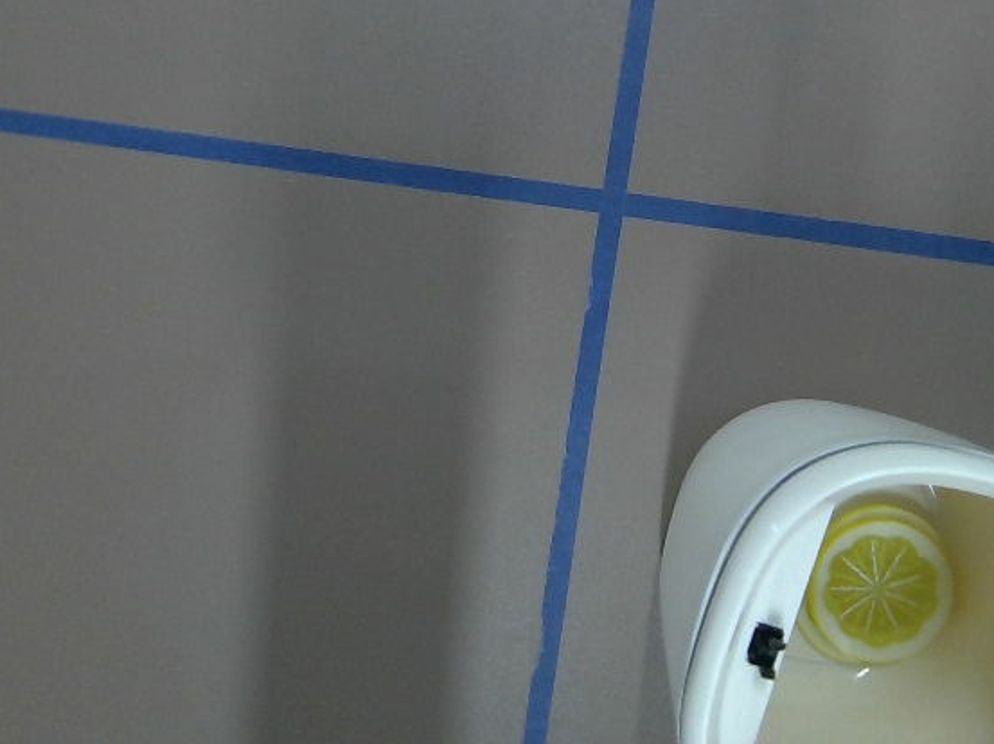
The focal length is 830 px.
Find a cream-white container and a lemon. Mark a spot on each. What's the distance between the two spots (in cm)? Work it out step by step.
Cream-white container: pixel (772, 477), depth ≈ 23.6 cm
Lemon: pixel (885, 577), depth ≈ 34.0 cm
Gap across the image ≈ 9.6 cm
Depth gap = 34.0 − 23.6 = 10.4 cm
Total distance = √(gap across the image² + depth gap²) = √(9.6² + 10.4²) = 14.2 cm
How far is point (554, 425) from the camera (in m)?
0.357
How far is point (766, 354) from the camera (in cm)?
35.3
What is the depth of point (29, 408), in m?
0.364
